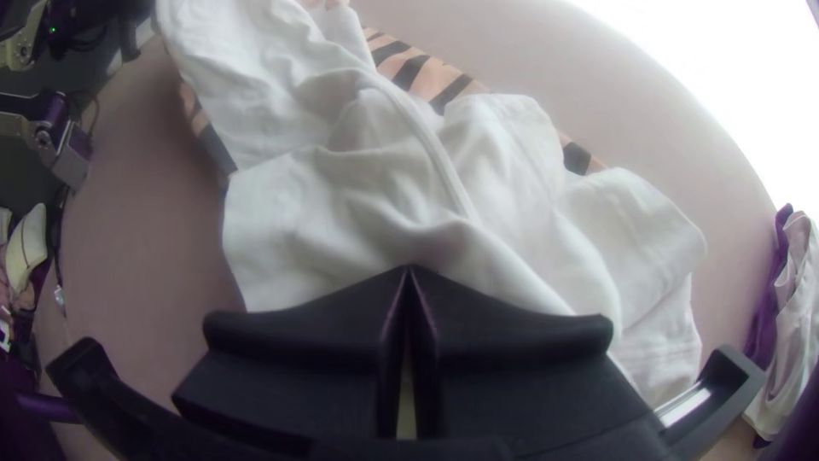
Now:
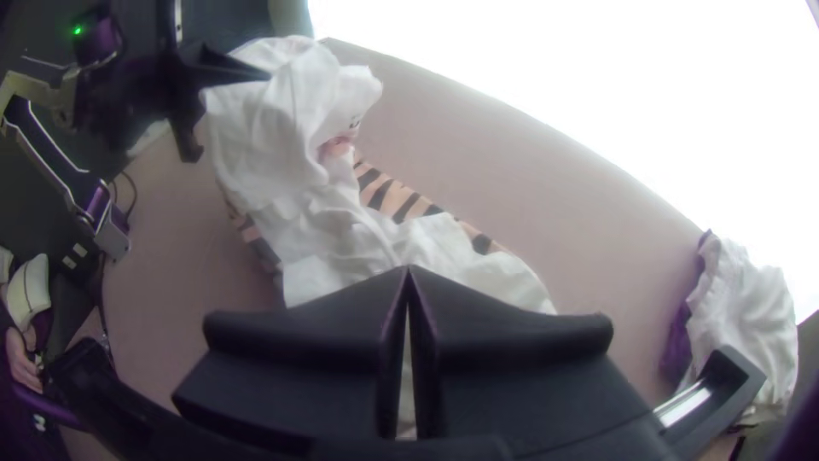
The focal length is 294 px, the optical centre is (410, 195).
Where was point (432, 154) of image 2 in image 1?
[485, 33]
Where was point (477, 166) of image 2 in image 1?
[549, 56]
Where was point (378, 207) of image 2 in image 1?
[407, 84]
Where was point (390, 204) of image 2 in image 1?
[426, 83]
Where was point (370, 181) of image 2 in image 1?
[395, 52]
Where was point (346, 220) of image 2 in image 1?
[352, 81]
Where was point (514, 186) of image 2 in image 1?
[601, 90]
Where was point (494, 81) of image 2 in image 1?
out of view
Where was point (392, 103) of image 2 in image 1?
out of view
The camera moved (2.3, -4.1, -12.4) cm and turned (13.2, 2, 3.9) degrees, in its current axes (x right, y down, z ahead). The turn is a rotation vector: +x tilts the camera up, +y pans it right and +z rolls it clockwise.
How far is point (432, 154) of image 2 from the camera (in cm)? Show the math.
Match in image 1: (485, 33)
Lens distortion: too large to triangulate
Depth ≈ 39.2 cm
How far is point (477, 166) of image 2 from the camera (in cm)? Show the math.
Match in image 1: (549, 56)
Lens distortion: too large to triangulate
Depth ≈ 37.3 cm
